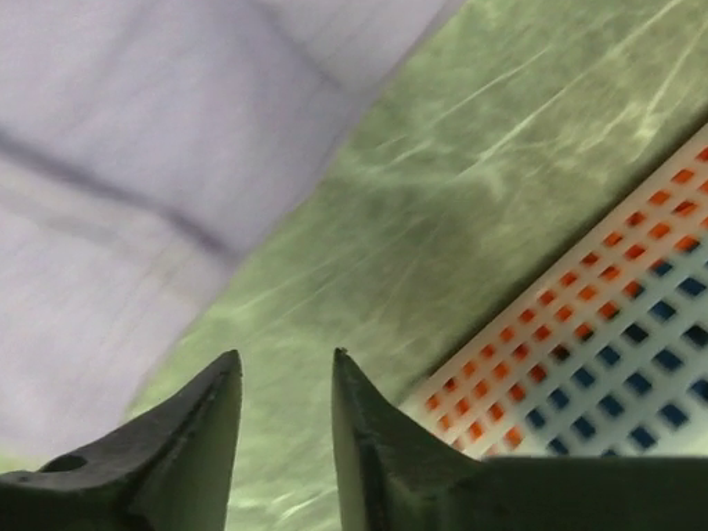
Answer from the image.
Q: In order to align with the cloth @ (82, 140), should the arm translate left or right?
A: Left
Q: What's the forward offset of the cloth from the fingertips along the tool axis? Round it.
A: 0.04 m
